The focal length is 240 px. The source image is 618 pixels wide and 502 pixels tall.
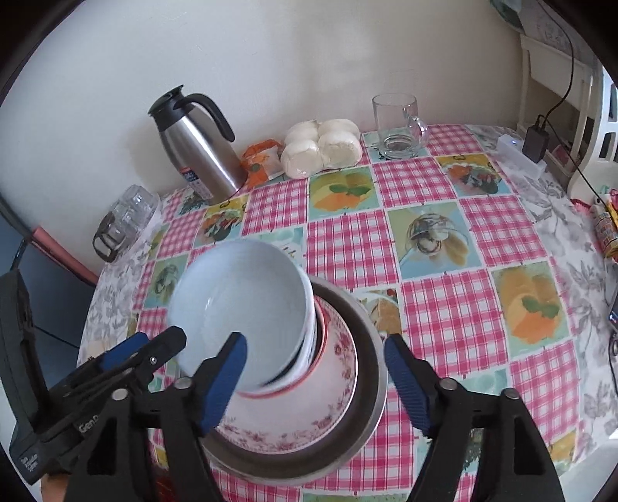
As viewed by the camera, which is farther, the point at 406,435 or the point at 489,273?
the point at 489,273

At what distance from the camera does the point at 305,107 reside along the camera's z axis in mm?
456

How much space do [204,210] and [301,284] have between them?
44.8 centimetres

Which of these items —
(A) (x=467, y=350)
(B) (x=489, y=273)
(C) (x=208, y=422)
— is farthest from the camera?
(B) (x=489, y=273)

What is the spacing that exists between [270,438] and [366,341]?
136mm

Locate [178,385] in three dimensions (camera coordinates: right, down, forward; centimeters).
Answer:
(-4.9, 4.1, 6.9)

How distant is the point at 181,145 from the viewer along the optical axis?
0.361m

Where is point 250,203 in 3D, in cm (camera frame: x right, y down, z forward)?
(-12.5, -13.6, 44.6)

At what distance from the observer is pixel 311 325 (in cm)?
15.1

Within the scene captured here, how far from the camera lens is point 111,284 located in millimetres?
509

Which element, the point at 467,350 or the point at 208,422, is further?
the point at 467,350

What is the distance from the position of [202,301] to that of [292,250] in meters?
0.195

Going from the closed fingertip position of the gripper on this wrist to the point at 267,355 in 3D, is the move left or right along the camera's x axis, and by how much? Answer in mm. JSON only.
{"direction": "left", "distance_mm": 31}

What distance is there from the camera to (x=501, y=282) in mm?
232

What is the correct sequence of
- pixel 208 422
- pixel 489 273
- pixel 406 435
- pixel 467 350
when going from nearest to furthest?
pixel 208 422, pixel 406 435, pixel 467 350, pixel 489 273

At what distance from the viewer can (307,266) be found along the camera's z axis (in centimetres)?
33.3

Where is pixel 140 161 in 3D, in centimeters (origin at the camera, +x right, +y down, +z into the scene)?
(-53.9, -34.4, 53.6)

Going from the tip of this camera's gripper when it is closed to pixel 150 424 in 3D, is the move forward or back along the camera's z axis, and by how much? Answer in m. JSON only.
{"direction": "back", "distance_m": 0.071}

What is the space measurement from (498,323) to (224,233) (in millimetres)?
464

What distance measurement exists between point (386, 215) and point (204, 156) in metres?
0.361

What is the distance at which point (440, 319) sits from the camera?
0.796 feet

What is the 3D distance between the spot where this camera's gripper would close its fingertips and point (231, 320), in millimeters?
80

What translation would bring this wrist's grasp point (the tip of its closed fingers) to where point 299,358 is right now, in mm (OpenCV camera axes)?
(-10, 19, 17)

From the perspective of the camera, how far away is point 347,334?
0.221 metres

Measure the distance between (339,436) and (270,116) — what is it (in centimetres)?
61.4

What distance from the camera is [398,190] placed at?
0.348 m

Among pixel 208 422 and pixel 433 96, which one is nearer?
pixel 208 422
